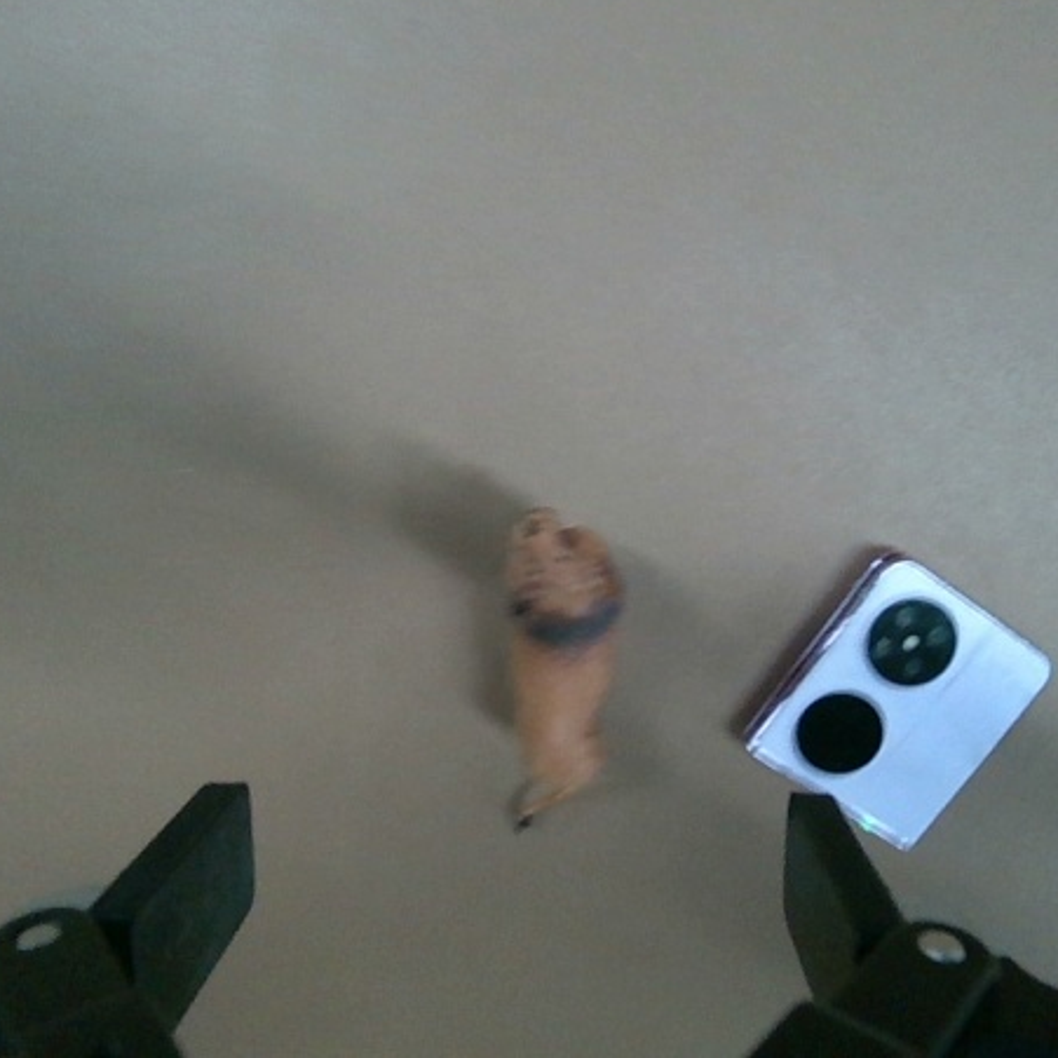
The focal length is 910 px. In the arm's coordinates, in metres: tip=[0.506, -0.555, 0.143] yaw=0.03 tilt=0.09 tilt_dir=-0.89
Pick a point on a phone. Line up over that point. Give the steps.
Phone: pixel (911, 683)
Where the gripper would land: (522, 671)
Gap right in the picture ≈ 0.129 m
Gap up in the picture ≈ -0.023 m
Picture right, in the arm's axes = (cos(yaw), sin(yaw)) = (cos(0.03), sin(0.03)) = (1.000, 0.030)
Picture up, in the arm's axes = (-sin(yaw), cos(yaw)) = (-0.030, 1.000)
Move = gap right · picture right + gap up · picture up = 0.129 · (1.000, 0.030) + (-0.023) · (-0.030, 1.000) = (0.130, -0.019) m
Target = tip + move = (0.506, -0.555) + (0.130, -0.019) = (0.636, -0.574) m
Distance to move = √(0.130² + (-0.019)²) = 0.131 m
Lined up before the move (within 0.02 m)? 0.131 ≥ 0.02, so no
